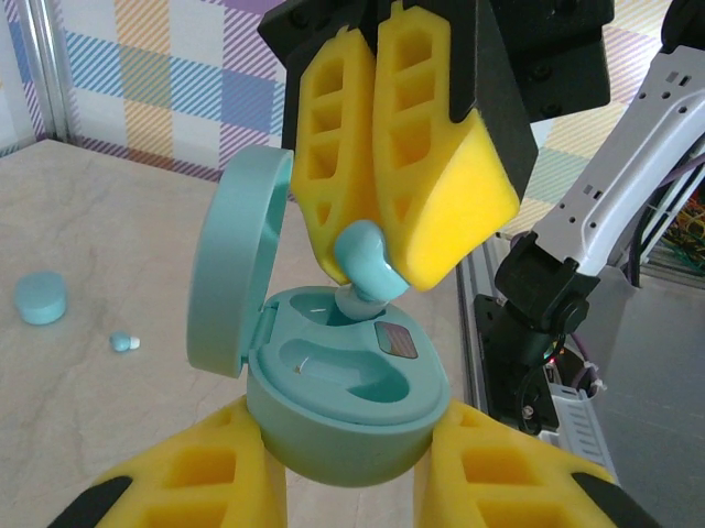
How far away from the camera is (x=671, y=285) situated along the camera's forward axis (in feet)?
2.402

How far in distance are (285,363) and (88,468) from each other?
0.328 m

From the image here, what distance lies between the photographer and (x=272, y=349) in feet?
0.261

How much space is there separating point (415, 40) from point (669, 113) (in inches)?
13.81

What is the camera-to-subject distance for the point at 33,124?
2.408 feet

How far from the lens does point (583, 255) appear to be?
0.390 m

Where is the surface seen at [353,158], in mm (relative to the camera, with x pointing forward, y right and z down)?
(105, 2, -26)

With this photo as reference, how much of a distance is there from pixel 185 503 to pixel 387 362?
0.139 feet

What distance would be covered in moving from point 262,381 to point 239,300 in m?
0.016

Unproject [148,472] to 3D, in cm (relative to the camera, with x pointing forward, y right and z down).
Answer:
(6.2, -2.9, 3.0)

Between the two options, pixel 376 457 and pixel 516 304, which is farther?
pixel 516 304

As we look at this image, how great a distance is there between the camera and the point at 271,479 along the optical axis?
69mm

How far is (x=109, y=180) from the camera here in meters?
0.656

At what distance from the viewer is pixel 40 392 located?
14.14 inches

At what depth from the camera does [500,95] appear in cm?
9.9

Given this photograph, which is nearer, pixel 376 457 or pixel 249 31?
pixel 376 457

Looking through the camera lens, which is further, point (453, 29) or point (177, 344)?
point (177, 344)

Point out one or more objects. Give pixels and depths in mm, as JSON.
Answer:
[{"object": "round blue puck", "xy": [42, 297], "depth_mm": 411}, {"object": "open charging case", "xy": [347, 407], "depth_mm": 69}]
